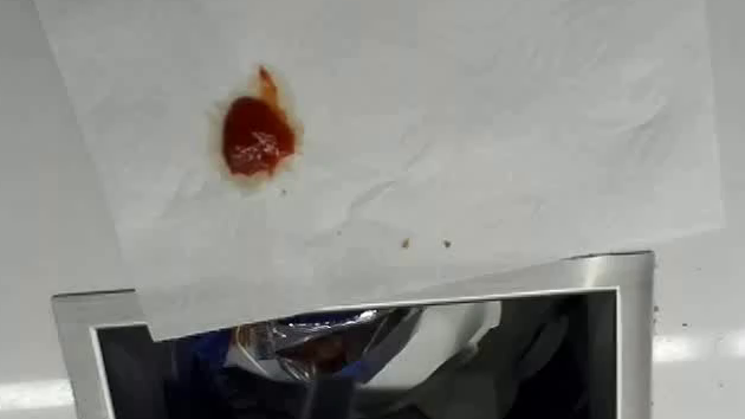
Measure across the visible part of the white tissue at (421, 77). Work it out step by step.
True size: about 27.7 cm
Endpoints: (88, 142), (703, 23)
Apparent size = sqrt((703 - 88)^2 + (142 - 23)^2) = 626 px
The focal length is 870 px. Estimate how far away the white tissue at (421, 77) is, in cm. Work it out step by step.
Distance = focal length * true size / apparent size = 870 * 27.7 / 626 = 38.5 cm
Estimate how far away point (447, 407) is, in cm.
65.7
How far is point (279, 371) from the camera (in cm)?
62.3
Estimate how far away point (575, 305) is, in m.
0.507
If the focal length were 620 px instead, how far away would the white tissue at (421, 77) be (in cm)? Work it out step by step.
Distance = focal length * true size / apparent size = 620 * 27.7 / 626 = 27.4 cm
